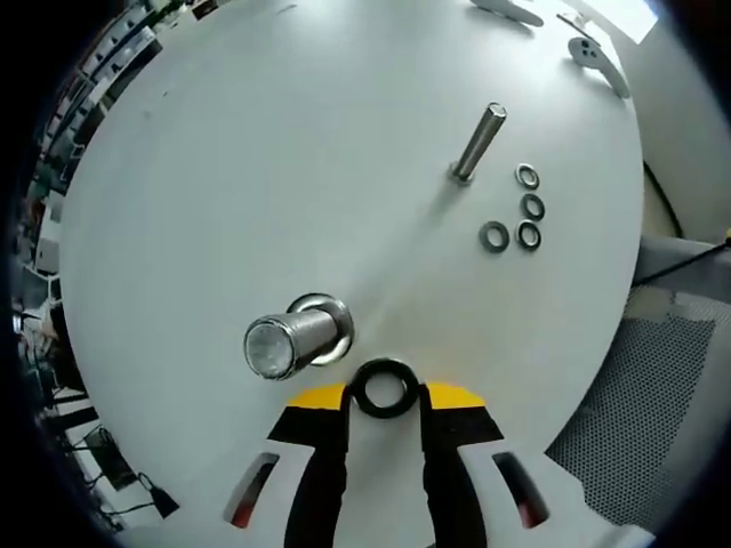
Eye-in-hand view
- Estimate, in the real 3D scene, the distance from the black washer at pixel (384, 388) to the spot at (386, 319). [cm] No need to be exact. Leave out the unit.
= 4
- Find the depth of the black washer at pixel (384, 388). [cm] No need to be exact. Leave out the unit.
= 12
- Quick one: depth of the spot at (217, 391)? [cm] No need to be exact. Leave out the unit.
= 12
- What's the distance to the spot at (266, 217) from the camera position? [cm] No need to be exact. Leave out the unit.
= 13
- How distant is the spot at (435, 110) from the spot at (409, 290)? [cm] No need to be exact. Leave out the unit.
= 13
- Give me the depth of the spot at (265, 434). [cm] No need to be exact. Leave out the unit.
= 12
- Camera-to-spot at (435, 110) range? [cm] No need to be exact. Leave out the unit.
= 14
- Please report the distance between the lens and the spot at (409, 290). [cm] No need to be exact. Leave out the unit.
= 13
